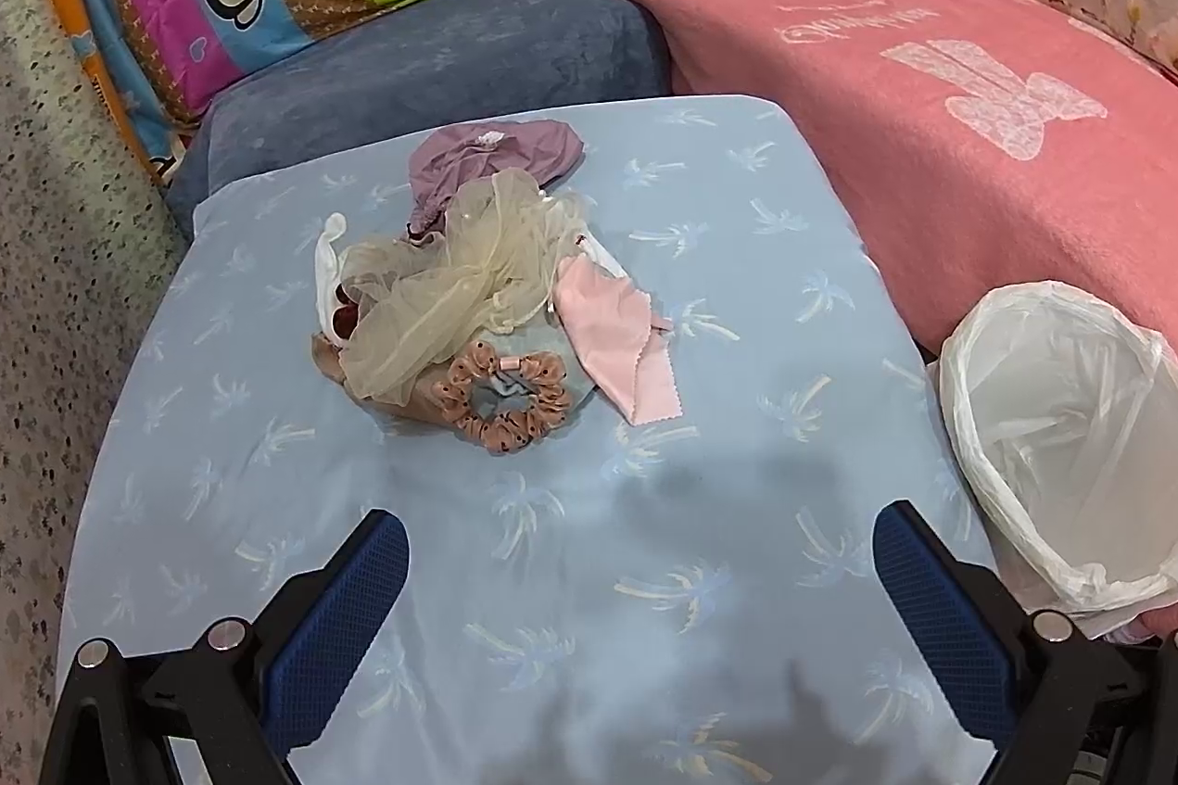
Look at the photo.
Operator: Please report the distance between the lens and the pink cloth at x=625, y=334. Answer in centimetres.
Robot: 33.7 cm
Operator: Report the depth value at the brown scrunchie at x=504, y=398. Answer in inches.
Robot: 12.4 in
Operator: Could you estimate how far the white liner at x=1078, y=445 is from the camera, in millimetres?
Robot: 405 mm
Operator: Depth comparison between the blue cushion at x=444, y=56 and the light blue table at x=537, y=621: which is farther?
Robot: the blue cushion
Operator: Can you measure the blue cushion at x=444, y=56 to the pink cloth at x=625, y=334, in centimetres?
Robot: 63.1 cm
